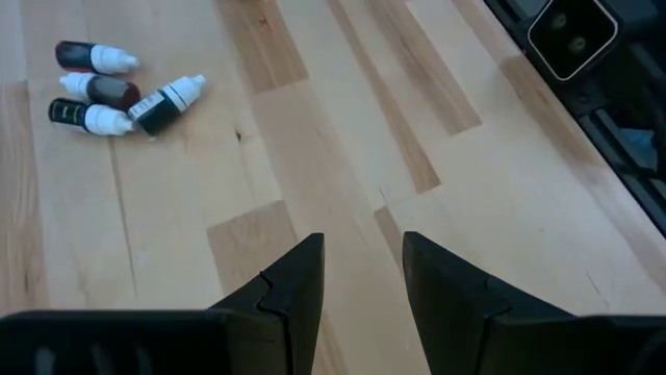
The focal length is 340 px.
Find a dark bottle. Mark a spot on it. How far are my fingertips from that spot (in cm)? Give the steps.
Where the fingertips would meet: pixel (366, 249), depth ≈ 11.0 cm
Dark bottle: pixel (114, 93), depth ≈ 20.2 cm
Ahead = object depth - fingertip depth = 20.2 - 11.0 = 9.2 cm
Right of the fingertips ≈ -14.3 cm
Down from the fingertips ≈ -7.8 cm
Total distance = sqrt(ahead^2 + right^2 + down^2) = sqrt(9.2^2 + (-14.3)^2 + (-7.8)^2) = 18.7 cm
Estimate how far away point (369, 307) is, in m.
0.174
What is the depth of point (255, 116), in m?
0.215
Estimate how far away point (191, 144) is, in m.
0.208
